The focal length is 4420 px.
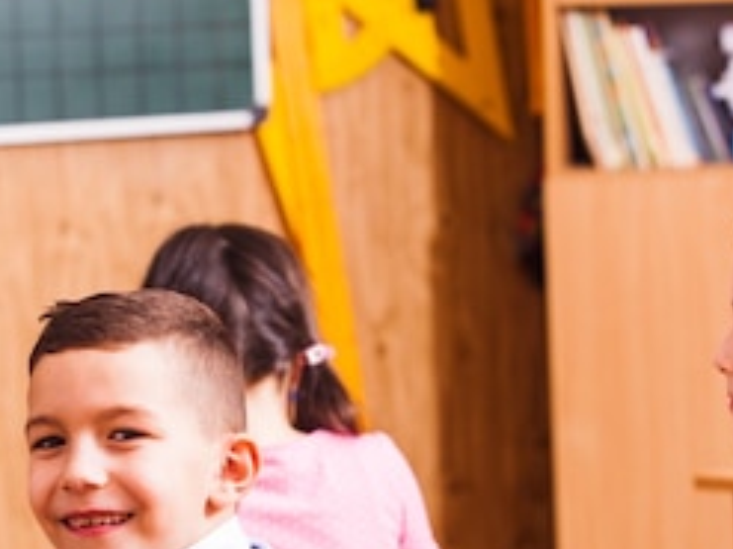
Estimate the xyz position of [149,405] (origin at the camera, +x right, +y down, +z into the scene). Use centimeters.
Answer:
(-16, 10, 333)

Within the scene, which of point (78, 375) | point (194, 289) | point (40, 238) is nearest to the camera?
point (78, 375)

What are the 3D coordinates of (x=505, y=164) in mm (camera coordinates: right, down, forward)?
(267, -210, 8506)

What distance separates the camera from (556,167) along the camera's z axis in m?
8.09

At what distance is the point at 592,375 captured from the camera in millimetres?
8083

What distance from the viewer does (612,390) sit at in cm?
809

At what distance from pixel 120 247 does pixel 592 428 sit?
0.93 m

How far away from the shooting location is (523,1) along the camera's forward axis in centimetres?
846

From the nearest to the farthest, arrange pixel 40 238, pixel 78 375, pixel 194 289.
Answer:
pixel 78 375 → pixel 194 289 → pixel 40 238

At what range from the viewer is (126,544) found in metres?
3.30

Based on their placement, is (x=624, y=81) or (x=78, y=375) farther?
(x=624, y=81)

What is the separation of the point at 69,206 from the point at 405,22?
0.79 metres

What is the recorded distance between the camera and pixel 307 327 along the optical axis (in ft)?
17.0

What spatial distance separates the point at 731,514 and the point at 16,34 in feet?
5.22

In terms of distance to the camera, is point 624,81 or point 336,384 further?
point 624,81

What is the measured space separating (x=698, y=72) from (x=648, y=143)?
1.09 ft

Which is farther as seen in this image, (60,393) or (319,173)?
(319,173)

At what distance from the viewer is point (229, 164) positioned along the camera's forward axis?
8.14 metres

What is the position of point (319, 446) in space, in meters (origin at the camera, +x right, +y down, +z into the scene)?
(-0.06, 0.20, 5.15)

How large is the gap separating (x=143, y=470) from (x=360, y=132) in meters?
5.04

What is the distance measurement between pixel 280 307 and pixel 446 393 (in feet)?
10.9

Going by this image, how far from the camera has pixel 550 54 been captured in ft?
26.5

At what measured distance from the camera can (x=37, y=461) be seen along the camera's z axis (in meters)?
3.37
